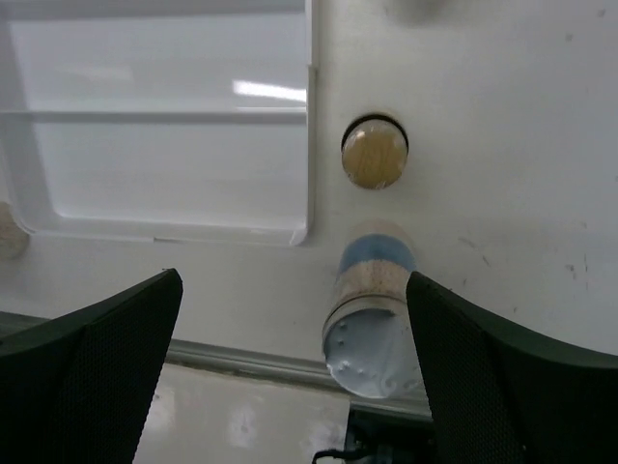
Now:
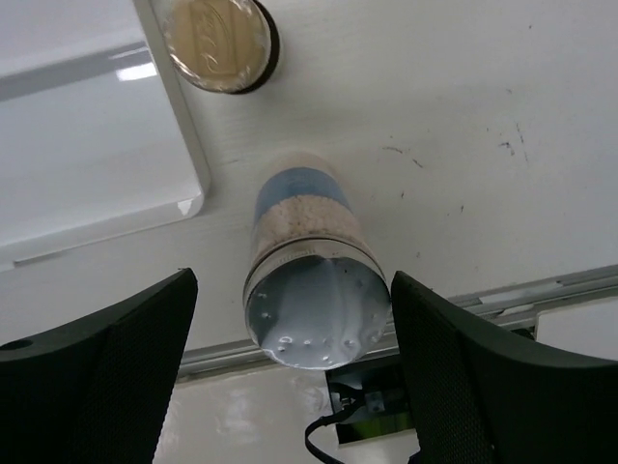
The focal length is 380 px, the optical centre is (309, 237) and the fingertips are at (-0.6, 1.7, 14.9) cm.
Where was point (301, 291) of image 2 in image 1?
[369, 332]
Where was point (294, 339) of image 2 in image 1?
[351, 365]
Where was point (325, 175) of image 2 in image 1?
[406, 248]
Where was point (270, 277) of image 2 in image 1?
[354, 313]
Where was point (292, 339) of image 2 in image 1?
[350, 365]
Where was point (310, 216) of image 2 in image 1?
[389, 279]
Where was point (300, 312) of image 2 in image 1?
[364, 347]
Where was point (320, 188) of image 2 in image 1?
[400, 258]
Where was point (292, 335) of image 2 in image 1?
[351, 362]
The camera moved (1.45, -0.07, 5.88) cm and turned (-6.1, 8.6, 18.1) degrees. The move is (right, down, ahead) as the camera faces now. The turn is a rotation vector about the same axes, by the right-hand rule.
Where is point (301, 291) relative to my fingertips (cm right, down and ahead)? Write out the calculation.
Match in image 1: (369, 332)
Lens distortion: small
With the camera's turn undone = (369, 332) rotated by (6.1, -8.6, -18.1) degrees = (331, 276)
Parallax in x = 331 − 301 = 30 px
Pixels from centre = 331 − 309 = 22 px
Depth = (focal length × move right − pixels from centre × move ahead) ÷ parallax = (380 × 1.45 − 22 × 5.88) ÷ 30 = (551 − 129.36) ÷ 30 = 421.64 ÷ 30 = 14.1 cm
Right of the camera = (x − centre x) × depth ÷ focal length = (301 − 309) × 14.1 ÷ 380 = -0.3 cm
Down from the camera = (y − centre y) × depth ÷ focal length = (291 − 237) × 14.1 ÷ 380 = 2.0 cm
From the fingertips = (right, down, depth) − fingertips = (-0.3, 2.0, 14.1) − (-0.6, 1.7, 14.9) = (0.3, 0.3, -0.8) cm
If I closed now, would that point be between the fingertips? yes
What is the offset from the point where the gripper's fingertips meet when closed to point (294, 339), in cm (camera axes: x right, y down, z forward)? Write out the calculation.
Match in image 1: (351, 365)
Lens distortion: small
With the camera's turn undone = (351, 365) rotated by (6.1, -8.6, -18.1) degrees = (324, 311)
Parallax in x = 324 − 294 = 30 px
Pixels from centre = 324 − 309 = 15 px
Depth = (focal length × move right − pixels from centre × move ahead) ÷ parallax = (380 × 1.45 − 15 × 5.88) ÷ 30 = (551 − 88.2) ÷ 30 = 462.8 ÷ 30 = 15.4 cm
Right of the camera = (x − centre x) × depth ÷ focal length = (294 − 309) × 15.4 ÷ 380 = -0.6 cm
Down from the camera = (y − centre y) × depth ÷ focal length = (339 − 237) × 15.4 ÷ 380 = 4.1 cm
From the fingertips = (right, down, depth) − fingertips = (-0.6, 4.1, 15.4) − (-0.6, 1.7, 14.9) = (0.0, 2.4, 0.5) cm
If I closed now, would that point be between the fingertips? no
